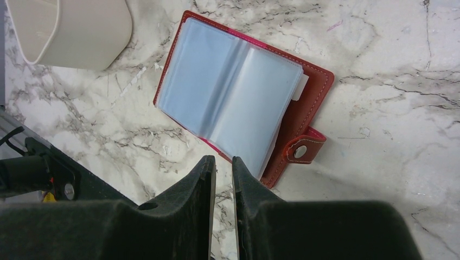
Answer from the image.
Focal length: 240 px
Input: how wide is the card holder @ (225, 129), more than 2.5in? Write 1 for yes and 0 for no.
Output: 1
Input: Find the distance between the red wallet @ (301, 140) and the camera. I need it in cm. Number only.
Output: 14.6
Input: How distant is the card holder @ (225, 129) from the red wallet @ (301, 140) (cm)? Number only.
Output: 7.8
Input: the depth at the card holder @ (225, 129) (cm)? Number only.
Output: 20.7
